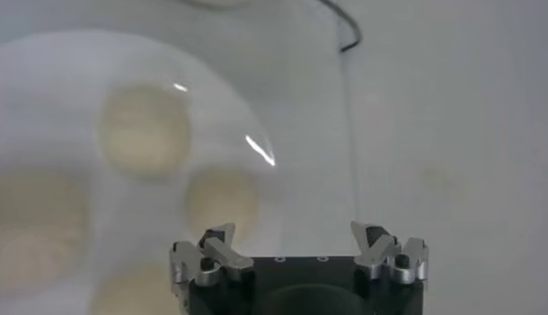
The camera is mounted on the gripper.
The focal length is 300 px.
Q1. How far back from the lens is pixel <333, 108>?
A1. About 21.5 inches from the camera.

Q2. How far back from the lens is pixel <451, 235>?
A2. About 16.1 inches from the camera.

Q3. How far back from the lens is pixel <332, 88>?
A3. About 21.9 inches from the camera.

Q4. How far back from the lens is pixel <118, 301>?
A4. About 9.8 inches from the camera.

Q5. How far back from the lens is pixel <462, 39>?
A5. About 16.5 inches from the camera.

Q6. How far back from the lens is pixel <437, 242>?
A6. About 16.6 inches from the camera.

